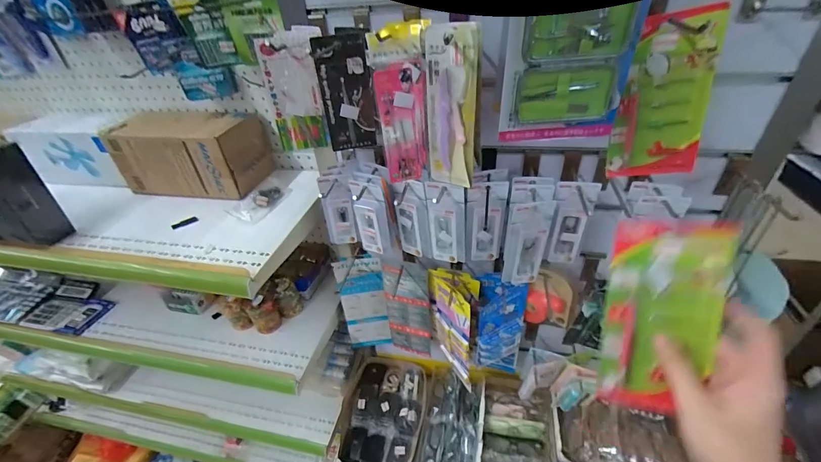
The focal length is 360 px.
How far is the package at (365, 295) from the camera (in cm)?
82.3
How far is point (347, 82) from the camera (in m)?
0.45
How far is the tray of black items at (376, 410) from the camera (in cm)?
92.2
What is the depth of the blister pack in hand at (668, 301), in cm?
34.8
